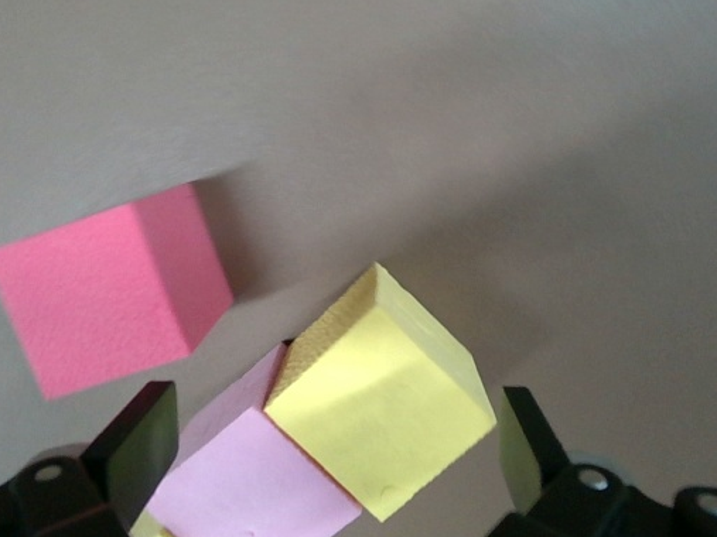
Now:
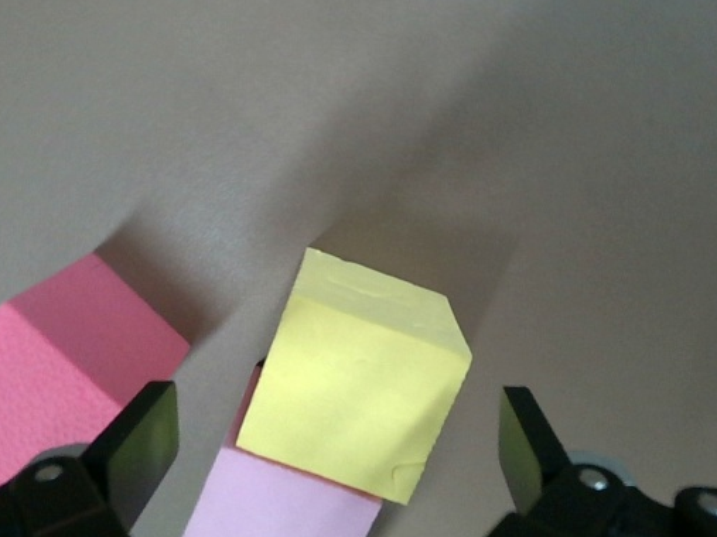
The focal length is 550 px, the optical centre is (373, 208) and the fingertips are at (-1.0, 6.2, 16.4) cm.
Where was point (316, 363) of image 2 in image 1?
[366, 372]
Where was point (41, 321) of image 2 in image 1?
[147, 232]
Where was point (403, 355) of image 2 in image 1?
[442, 396]
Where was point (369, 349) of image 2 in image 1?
[417, 379]
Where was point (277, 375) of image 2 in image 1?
[328, 367]
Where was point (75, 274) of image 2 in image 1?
[174, 198]
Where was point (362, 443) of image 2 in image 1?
[371, 453]
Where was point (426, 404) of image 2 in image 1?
[440, 445]
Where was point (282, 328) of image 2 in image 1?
[351, 331]
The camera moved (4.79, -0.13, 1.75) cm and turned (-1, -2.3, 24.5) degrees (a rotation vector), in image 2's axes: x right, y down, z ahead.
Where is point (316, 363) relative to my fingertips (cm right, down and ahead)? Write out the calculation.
In image 1: (366, 372)
Lens distortion: small
With the camera's turn undone = (366, 372) rotated by (1, 2.3, -24.5) degrees = (454, 346)
Shift in x = 454 - 316 = 138 px
Pixels from centre = 454 - 373 = 81 px
Depth = (focal length * move right - pixels from centre * move ahead) / shift = (550 * 4.79 - 81 * 1.75) / 138 = (2634.5 - 141.75) / 138 = 2492.75 / 138 = 18.1 cm
Right of the camera = (x - centre x) * depth / focal length = (316 - 373) * 18.1 / 550 = -1.9 cm
Down from the camera = (y - centre y) * depth / focal length = (363 - 208) * 18.1 / 550 = 5.1 cm
From the fingertips = (right, down, depth) - fingertips = (-1.9, 5.1, 18.1) - (-1.0, 6.2, 16.4) = (-0.9, -1.1, 1.7) cm
Would the fingertips close on that exact spot? no
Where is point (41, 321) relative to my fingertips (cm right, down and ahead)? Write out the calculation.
In image 1: (147, 232)
Lens distortion: small
With the camera's turn undone = (147, 232) rotated by (1, 2.3, -24.5) degrees = (200, 308)
Shift in x = 200 - 41 = 159 px
Pixels from centre = 200 - 373 = -173 px
Depth = (focal length * move right - pixels from centre * move ahead) / shift = (550 * 4.79 - (-173) * 1.75) / 159 = (2634.5 - (-302.75)) / 159 = 2937.25 / 159 = 18.5 cm
Right of the camera = (x - centre x) * depth / focal length = (41 - 373) * 18.5 / 550 = -11.2 cm
Down from the camera = (y - centre y) * depth / focal length = (321 - 208) * 18.5 / 550 = 3.8 cm
From the fingertips = (right, down, depth) - fingertips = (-11.2, 3.8, 18.5) - (-1.0, 6.2, 16.4) = (-10.2, -2.4, 2.1) cm
Would the fingertips close on that exact spot? no
